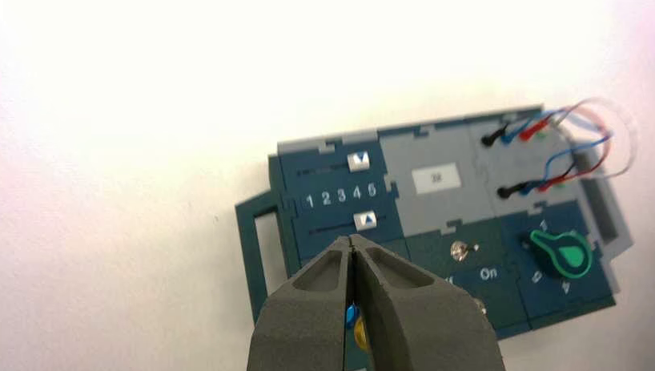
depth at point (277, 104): 0.431 m.
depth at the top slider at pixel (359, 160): 0.321 m.
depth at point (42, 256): 0.350 m.
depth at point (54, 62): 0.401 m.
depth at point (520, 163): 0.361 m.
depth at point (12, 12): 0.409 m.
